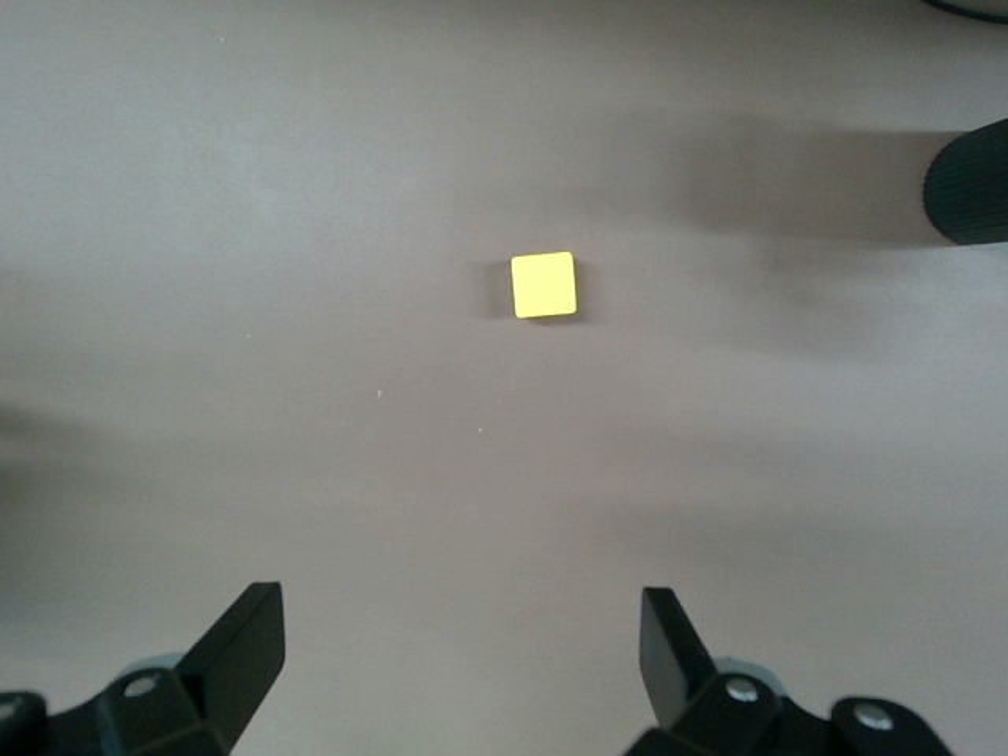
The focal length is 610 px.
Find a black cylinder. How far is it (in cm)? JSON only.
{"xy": [964, 188], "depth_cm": 46.3}
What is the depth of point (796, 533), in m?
0.570
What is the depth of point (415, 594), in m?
0.591
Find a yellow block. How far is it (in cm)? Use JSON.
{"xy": [545, 285], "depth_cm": 49.3}
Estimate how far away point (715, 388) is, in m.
0.552
